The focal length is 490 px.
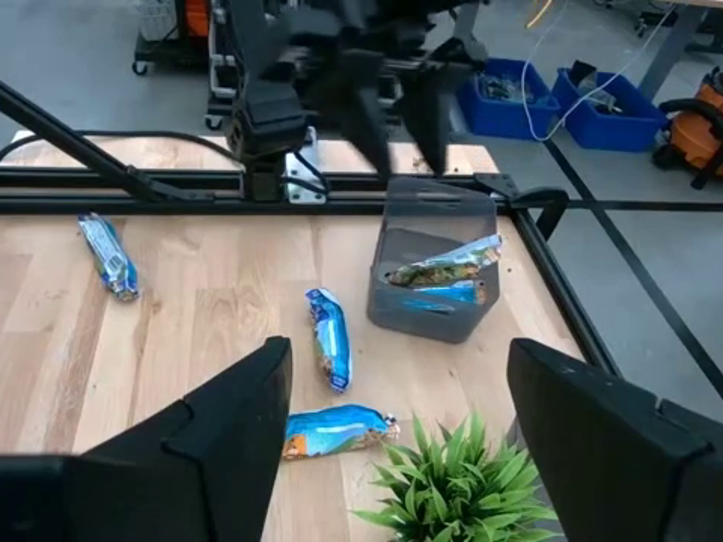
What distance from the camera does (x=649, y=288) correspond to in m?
1.923

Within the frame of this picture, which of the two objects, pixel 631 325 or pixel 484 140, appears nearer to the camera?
pixel 631 325

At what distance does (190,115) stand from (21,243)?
1.824 m

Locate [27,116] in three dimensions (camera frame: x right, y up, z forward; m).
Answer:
(-0.354, 0.164, 0.511)

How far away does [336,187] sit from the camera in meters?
0.700

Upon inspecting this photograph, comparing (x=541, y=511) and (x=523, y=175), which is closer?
(x=541, y=511)

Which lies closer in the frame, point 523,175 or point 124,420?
point 124,420

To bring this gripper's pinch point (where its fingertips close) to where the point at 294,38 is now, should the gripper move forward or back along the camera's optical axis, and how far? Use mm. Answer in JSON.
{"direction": "forward", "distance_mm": 169}

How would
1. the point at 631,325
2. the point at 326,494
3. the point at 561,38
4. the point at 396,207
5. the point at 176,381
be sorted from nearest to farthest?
the point at 326,494
the point at 176,381
the point at 396,207
the point at 631,325
the point at 561,38

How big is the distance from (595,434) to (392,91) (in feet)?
1.113

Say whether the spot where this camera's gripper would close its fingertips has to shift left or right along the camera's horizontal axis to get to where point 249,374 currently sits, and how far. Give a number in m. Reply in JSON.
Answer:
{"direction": "left", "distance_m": 0.028}

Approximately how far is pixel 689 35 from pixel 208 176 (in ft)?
9.377

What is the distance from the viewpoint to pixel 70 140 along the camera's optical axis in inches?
21.27

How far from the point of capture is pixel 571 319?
599mm

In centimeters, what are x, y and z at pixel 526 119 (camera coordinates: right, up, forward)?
(84.4, 77.5, 251.7)

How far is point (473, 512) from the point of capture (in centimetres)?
31.2

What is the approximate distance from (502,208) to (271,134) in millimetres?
355

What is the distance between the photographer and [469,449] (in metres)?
0.327

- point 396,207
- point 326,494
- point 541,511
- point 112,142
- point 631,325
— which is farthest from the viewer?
point 631,325

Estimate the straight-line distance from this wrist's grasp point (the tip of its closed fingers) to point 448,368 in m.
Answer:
0.444

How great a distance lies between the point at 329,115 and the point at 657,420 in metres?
0.295

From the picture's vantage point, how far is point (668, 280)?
197.3 cm

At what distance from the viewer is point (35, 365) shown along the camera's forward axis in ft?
1.535

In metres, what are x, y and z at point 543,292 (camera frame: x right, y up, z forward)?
(0.235, -0.028, 0.636)

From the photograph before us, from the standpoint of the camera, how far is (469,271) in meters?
0.550

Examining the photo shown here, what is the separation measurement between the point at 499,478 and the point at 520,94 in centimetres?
261.8

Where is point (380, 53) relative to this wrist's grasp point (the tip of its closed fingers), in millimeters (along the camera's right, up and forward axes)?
(3, 153, 193)
